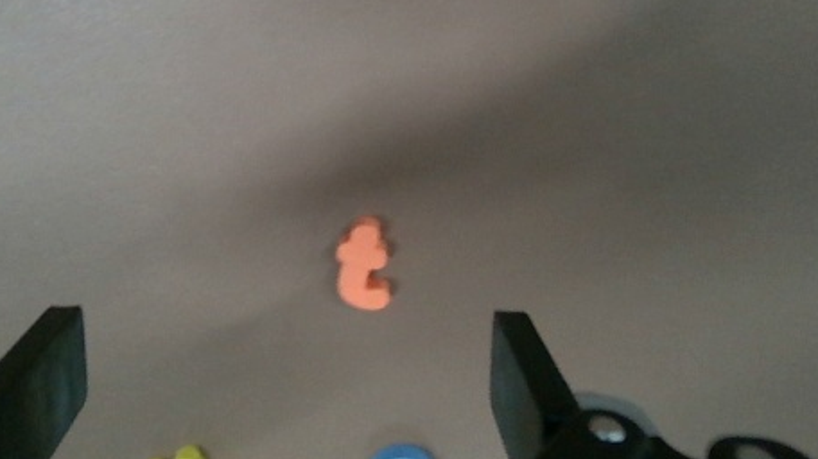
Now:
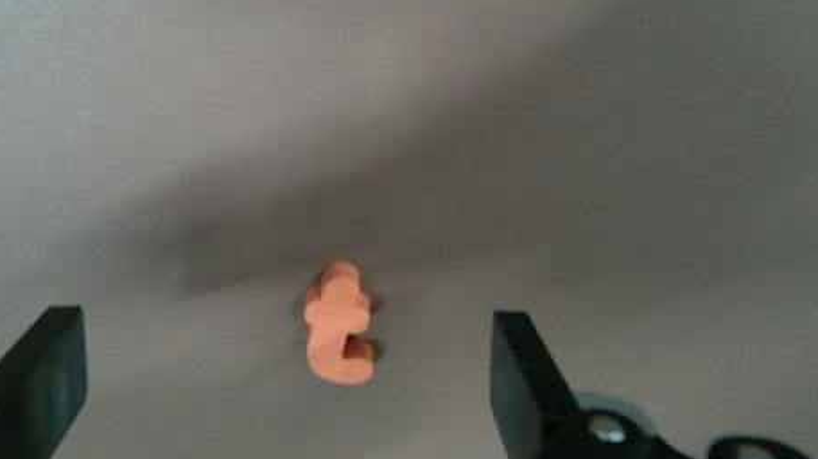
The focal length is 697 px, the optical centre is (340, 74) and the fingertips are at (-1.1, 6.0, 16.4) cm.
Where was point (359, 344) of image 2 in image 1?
[379, 279]
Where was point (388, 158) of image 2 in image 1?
[408, 137]
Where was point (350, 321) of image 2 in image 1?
[373, 261]
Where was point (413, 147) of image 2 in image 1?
[429, 129]
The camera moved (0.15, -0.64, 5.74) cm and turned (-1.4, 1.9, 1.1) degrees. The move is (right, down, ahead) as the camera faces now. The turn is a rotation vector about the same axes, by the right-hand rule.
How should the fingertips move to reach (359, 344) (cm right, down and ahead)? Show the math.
Same point in image 1: (379, 279)
Lens distortion: small
Corrected for the turn = (379, 279) rotated by (1.4, -1.9, -1.1) degrees = (359, 260)
Disparity in y = 260 - 344 = -84 px
Pixels from centre = 260 - 74 = 186 px
Depth = (focal length * move down - pixels from centre * move ahead) / disparity = (697 * (-0.64) - 186 * 5.74) / (-84) = (-446.08 - 1067.64) / (-84) = -1513.72 / (-84) = 18.0 cm
Right of the camera = (x - centre x) * depth / focal length = (359 - 340) * 18.0 / 697 = 0.5 cm
Down from the camera = (y - centre y) * depth / focal length = (344 - 74) * 18.0 / 697 = 7.0 cm
From the fingertips = (right, down, depth) - fingertips = (0.5, 7.0, 18.0) - (-1.1, 6.0, 16.4) = (1.6, 1.0, 1.6) cm
Between the fingers? no
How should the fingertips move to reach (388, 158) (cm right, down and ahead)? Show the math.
Same point in image 1: (408, 137)
Lens distortion: small
Corrected for the turn = (408, 137) rotated by (1.4, -1.9, -1.1) degrees = (386, 119)
Disparity in y = 119 - 158 = -39 px
Pixels from centre = 119 - 74 = 45 px
Depth = (focal length * move down - pixels from centre * move ahead) / disparity = (697 * (-0.64) - 45 * 5.74) / (-39) = (-446.08 - 258.3) / (-39) = -704.38 / (-39) = 18.1 cm
Right of the camera = (x - centre x) * depth / focal length = (388 - 340) * 18.1 / 697 = 1.2 cm
Down from the camera = (y - centre y) * depth / focal length = (158 - 74) * 18.1 / 697 = 2.2 cm
From the fingertips = (right, down, depth) - fingertips = (1.2, 2.2, 18.1) - (-1.1, 6.0, 16.4) = (2.3, -3.8, 1.7) cm
Between the fingers? no
